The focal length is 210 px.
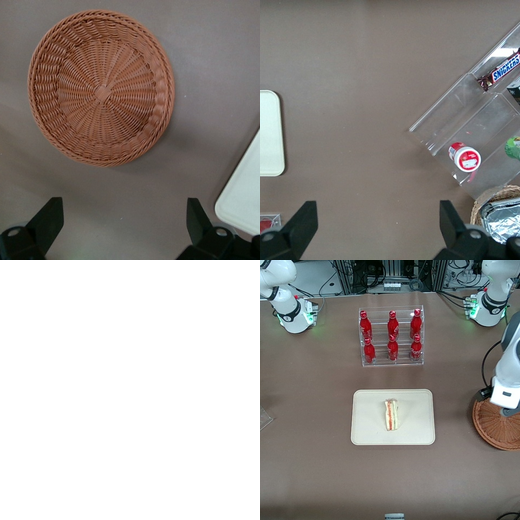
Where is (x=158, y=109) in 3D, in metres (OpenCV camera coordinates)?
(0.056, -0.040, 0.410)

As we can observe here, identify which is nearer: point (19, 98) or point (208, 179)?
point (208, 179)

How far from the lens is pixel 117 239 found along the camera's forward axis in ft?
1.737

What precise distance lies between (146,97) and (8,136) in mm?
365

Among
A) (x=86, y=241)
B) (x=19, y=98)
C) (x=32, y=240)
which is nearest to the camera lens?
(x=32, y=240)

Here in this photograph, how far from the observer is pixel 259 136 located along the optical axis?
1.303ft

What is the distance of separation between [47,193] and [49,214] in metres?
0.466

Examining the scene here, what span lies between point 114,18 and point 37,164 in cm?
38.6

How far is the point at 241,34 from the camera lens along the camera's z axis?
0.374 meters

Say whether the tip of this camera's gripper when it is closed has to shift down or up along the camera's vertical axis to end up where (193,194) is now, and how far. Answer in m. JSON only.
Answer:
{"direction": "down", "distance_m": 0.090}

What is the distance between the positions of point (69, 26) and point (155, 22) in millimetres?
163

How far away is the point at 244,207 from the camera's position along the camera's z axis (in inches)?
17.06

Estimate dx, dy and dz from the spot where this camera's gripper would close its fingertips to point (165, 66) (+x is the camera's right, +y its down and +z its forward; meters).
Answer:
(0.065, -0.167, 0.203)

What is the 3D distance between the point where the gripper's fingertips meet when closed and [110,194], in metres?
0.362

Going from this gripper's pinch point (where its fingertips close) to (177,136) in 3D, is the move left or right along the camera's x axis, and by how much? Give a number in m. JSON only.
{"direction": "right", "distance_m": 0.103}

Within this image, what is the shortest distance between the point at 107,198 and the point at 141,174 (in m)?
0.110

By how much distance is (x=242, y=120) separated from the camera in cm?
40.2

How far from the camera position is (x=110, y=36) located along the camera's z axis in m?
0.410

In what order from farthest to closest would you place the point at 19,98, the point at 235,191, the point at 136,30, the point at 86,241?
1. the point at 86,241
2. the point at 19,98
3. the point at 235,191
4. the point at 136,30

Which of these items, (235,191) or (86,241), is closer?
(235,191)

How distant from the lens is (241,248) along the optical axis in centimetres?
9.5

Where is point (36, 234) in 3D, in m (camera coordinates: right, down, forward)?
(-0.050, 0.056, 0.115)

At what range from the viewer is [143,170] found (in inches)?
18.62

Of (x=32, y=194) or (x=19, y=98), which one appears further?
(x=32, y=194)

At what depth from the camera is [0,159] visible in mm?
563

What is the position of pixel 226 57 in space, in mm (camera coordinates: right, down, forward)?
(182, -138, 387)

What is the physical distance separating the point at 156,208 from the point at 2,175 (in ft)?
1.363
